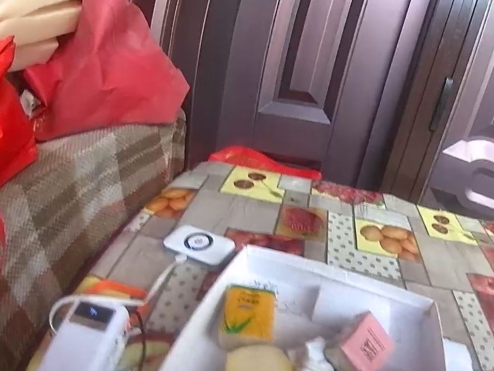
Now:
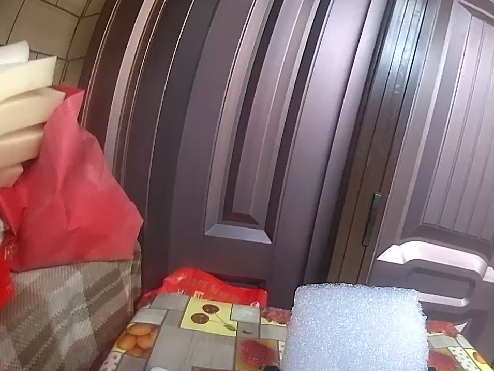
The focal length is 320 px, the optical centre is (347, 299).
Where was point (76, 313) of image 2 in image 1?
[105, 177]
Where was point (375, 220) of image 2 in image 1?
[445, 106]
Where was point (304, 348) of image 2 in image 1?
moved
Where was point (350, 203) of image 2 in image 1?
[419, 84]
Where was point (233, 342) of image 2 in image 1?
[277, 208]
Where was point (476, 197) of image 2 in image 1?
out of view
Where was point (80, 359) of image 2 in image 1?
[106, 227]
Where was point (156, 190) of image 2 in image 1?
[207, 64]
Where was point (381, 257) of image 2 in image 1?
[447, 151]
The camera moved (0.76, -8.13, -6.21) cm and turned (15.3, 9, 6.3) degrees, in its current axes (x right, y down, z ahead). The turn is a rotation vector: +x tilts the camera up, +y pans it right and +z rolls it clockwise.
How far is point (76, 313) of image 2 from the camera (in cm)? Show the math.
In image 1: (105, 177)
Lens distortion: too large to triangulate
Depth ≈ 42.2 cm
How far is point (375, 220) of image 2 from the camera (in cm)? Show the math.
In image 1: (445, 106)
Lens distortion: too large to triangulate
Depth ≈ 82.2 cm
